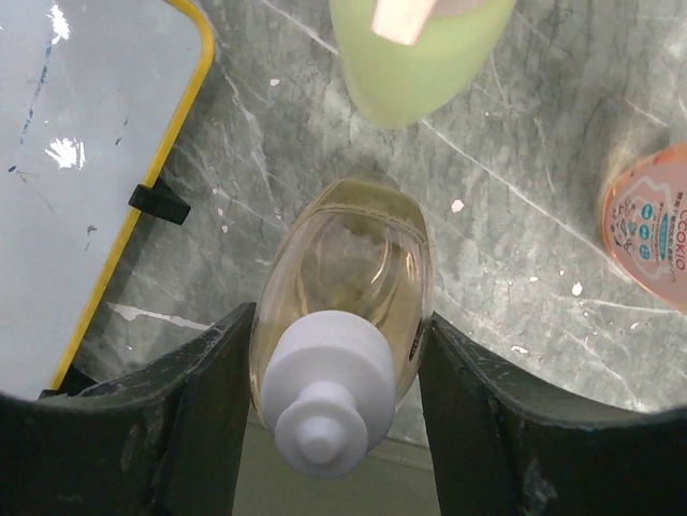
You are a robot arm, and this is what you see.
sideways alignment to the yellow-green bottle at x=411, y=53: Right 2cm
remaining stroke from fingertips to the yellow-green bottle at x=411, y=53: 4cm
